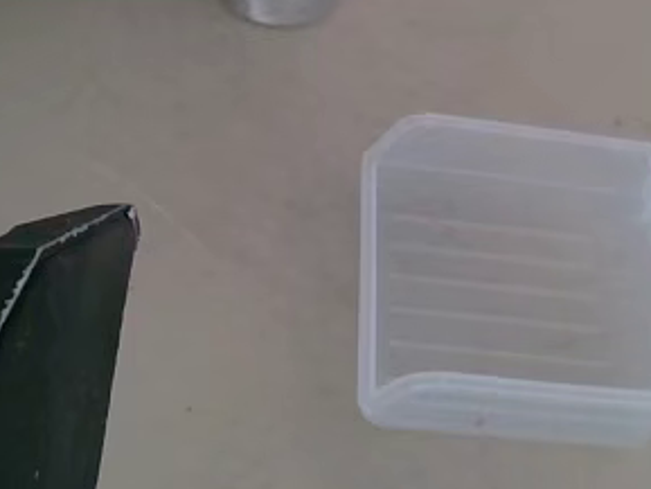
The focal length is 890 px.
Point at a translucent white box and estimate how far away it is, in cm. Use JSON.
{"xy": [510, 404], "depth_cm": 28.5}
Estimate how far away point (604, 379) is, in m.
0.305
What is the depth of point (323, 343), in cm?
29.8
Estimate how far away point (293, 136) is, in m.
0.353
